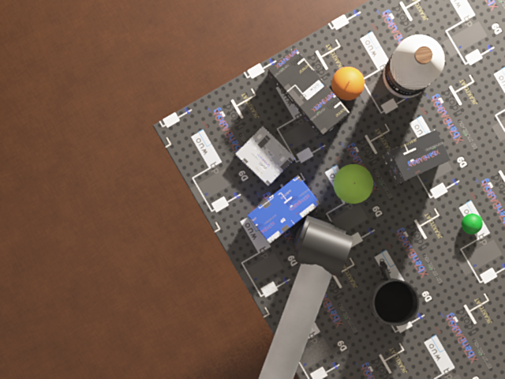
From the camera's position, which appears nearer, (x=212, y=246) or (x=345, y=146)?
(x=345, y=146)

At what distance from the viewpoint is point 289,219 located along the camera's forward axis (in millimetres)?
2839

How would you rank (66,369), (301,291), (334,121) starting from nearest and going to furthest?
(301,291), (334,121), (66,369)

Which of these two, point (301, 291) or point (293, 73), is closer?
point (301, 291)

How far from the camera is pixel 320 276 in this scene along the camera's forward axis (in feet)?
8.077

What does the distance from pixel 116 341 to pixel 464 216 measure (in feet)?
3.909

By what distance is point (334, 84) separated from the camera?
2.877 meters

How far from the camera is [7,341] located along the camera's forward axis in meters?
3.775

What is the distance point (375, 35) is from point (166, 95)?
98.1cm

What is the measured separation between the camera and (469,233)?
288.4 cm

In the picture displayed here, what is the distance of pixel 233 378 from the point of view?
12.371ft

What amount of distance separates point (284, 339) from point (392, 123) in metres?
0.603

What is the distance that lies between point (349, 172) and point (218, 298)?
100.8cm

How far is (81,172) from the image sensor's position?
3.790 meters

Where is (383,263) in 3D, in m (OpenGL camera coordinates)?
(0.242, -0.136, -2.841)

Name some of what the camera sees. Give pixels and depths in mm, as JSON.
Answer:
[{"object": "ball", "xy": [472, 223], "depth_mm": 2871}, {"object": "mug", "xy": [394, 300], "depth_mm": 2902}]

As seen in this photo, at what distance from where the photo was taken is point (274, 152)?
113.78 inches

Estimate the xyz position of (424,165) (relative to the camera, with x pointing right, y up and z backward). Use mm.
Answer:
(307, 43, -2741)
